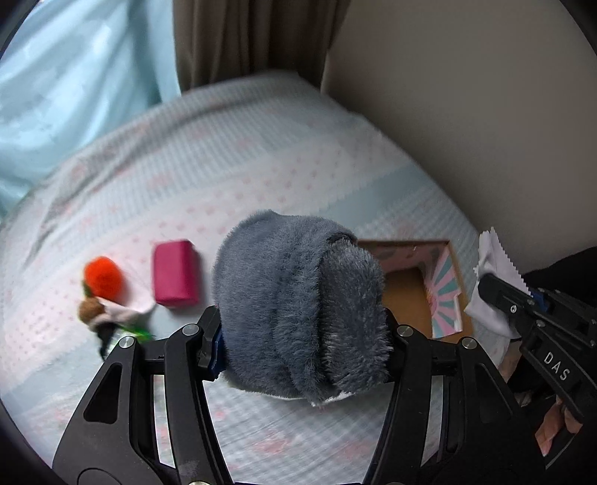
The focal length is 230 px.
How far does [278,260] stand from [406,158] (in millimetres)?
591

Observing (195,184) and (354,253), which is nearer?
(354,253)

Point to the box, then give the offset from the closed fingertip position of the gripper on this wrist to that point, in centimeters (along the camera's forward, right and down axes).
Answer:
[410, 295], offset (21.9, 19.2, 7.7)

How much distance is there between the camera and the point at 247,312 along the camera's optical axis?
7.7 cm

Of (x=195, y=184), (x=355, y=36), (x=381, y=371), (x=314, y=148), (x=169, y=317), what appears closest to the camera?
(x=381, y=371)

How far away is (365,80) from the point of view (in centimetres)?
64.7

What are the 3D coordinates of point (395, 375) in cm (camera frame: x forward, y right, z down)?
(6.2, 3.3, 5.0)

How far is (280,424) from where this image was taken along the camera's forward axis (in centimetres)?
23.8

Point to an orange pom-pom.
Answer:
[102, 276]

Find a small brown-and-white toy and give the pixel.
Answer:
(100, 312)

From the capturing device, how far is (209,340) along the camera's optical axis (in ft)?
0.24

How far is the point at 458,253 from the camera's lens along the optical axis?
1.361ft

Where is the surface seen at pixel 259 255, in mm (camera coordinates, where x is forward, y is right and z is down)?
(83, -14, 9)

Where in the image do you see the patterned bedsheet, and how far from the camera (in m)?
[224,168], 0.448 m

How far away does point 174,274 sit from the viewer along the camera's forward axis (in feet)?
0.97

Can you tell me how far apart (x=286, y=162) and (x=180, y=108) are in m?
0.33

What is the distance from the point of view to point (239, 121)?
20.74 inches

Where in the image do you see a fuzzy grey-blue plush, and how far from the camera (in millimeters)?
(294, 299), 71 millimeters

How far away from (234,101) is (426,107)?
0.55 m

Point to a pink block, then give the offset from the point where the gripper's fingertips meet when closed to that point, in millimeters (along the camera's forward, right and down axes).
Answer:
(175, 272), offset (166, -178, 28)

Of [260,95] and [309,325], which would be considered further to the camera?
[260,95]

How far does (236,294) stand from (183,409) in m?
0.05

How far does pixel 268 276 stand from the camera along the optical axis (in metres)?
0.08
